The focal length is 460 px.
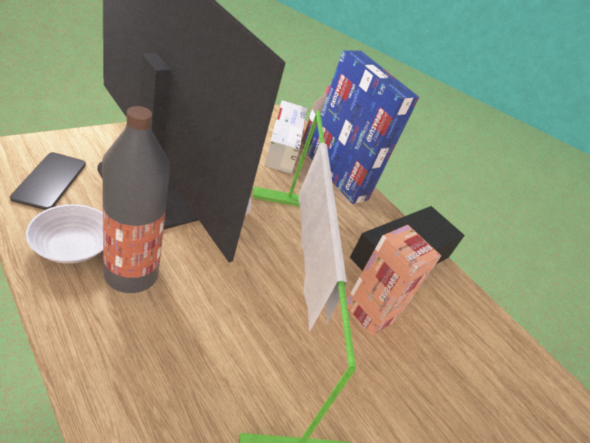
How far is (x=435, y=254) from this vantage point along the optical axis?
732 mm

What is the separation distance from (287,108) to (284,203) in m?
0.302

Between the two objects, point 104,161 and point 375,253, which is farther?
point 375,253

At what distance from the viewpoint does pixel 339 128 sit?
3.486ft

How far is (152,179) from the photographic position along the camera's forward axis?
0.606 m

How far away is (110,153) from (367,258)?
1.693ft

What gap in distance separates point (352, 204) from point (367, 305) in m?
0.337

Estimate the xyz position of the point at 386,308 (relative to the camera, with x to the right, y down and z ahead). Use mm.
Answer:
(152, 146, 770)

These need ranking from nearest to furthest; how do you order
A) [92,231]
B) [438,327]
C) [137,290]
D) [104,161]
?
[104,161], [137,290], [92,231], [438,327]

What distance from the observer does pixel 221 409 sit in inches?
25.63

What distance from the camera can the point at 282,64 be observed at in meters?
0.525

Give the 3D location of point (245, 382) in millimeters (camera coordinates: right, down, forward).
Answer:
(-75, 240, 690)

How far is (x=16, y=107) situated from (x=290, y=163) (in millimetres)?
1890

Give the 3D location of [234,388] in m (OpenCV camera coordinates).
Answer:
(-0.089, 0.246, 0.678)

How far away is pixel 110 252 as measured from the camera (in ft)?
2.272

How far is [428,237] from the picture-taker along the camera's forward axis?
94.4 cm

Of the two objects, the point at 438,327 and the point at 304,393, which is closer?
the point at 304,393

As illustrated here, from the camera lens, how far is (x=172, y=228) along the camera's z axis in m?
0.875

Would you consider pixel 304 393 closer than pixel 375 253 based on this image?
Yes

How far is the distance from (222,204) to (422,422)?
462mm

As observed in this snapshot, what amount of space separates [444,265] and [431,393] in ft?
1.074

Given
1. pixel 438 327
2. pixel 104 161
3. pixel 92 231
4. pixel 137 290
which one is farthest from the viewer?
pixel 438 327

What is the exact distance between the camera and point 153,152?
23.58 inches
